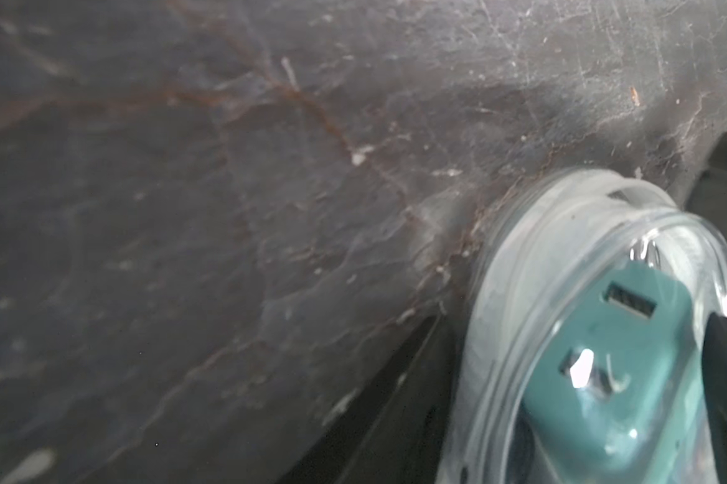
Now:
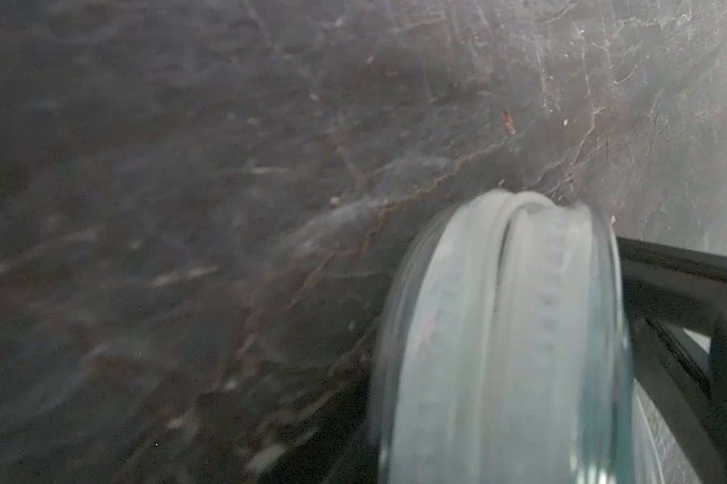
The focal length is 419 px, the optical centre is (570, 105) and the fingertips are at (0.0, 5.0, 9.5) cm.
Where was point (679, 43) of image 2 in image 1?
out of view
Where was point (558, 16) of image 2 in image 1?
[671, 12]
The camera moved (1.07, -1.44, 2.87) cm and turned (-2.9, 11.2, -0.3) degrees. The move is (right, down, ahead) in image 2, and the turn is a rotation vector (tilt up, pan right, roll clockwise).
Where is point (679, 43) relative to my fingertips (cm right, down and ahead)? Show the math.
In image 1: out of view, so can't triangulate
Depth ≈ 19.8 cm
Right of the camera ≈ 5.2 cm
Down from the camera ≈ -2.7 cm
Offset = (right, down, depth) - fingertips = (5.2, -2.7, 19.8) - (0.0, 5.0, 9.5) = (5.2, -7.7, 10.3) cm
Would closing now pinch that exact spot? no
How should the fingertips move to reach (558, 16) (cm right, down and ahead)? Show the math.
In image 1: (671, 12)
Lens distortion: small
Without the rotation = (671, 12) rotated by (2.9, -11.2, 0.3) degrees = (588, -7)
Shift in x = 588 - 558 = 30 px
Pixels from centre = 588 - 570 = 18 px
Depth = (focal length × move right - pixels from centre × move ahead) / shift = (419 × 1.07 - 18 × 2.87) / 30 = (448.33 - 51.66) / 30 = 396.67 / 30 = 13.2 cm
Right of the camera ≈ -0.4 cm
Down from the camera ≈ -2.6 cm
Offset = (right, down, depth) - fingertips = (-0.4, -2.6, 13.2) - (0.0, 5.0, 9.5) = (-0.4, -7.6, 3.7) cm
Would closing now pinch that exact spot? no
